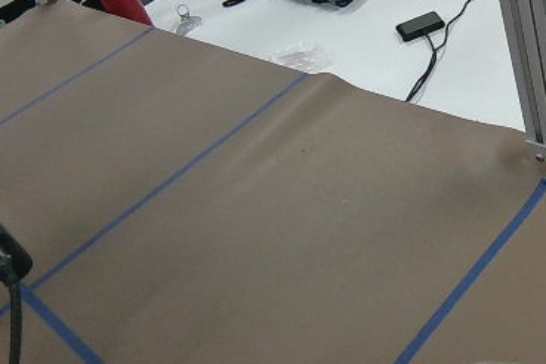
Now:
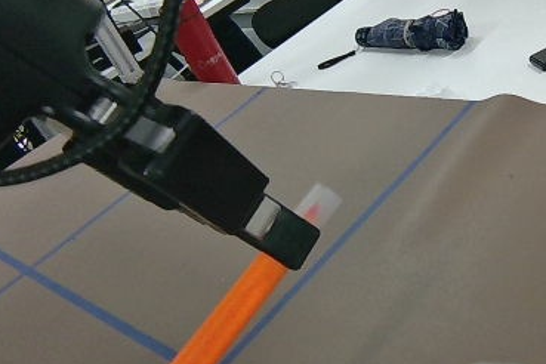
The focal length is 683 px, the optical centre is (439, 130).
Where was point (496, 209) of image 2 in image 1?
[279, 179]
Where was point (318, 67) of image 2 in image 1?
[223, 4]
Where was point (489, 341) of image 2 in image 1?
[227, 289]
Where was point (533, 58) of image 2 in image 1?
[399, 27]
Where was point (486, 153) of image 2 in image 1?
[293, 126]
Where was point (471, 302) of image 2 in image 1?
[229, 256]
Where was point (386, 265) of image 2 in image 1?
[183, 216]
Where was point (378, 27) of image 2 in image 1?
out of view
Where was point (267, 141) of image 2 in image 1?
[135, 84]
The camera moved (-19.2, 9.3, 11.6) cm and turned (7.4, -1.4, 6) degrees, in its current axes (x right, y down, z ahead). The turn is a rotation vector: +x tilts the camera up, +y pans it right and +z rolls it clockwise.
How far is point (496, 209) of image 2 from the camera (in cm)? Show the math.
In image 1: (279, 179)
Lens distortion: small
Without the rotation = (279, 179) rotated by (-7.4, 1.4, -6) degrees = (304, 284)
Disparity in x = 304 − 496 = -192 px
Pixels from centre = 304 − 439 = -135 px
Depth = (focal length × move right − pixels from centre × move ahead) / disparity = (683 × (-19.2) − (-135) × 11.6) / (-192) = (-13113.6 − (-1566)) / (-192) = -11547.6 / (-192) = 60.1 cm
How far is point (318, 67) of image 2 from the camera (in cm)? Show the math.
In image 1: (223, 4)
Lens distortion: small
Without the rotation = (223, 4) rotated by (-7.4, 1.4, -6) degrees = (237, 116)
Disparity in x = 237 − 318 = -81 px
Pixels from centre = 237 − 439 = -202 px
Depth = (focal length × move right − pixels from centre × move ahead) / disparity = (683 × (-19.2) − (-202) × 11.6) / (-81) = (-13113.6 − (-2343.2)) / (-81) = -10770.4 / (-81) = 133.0 cm
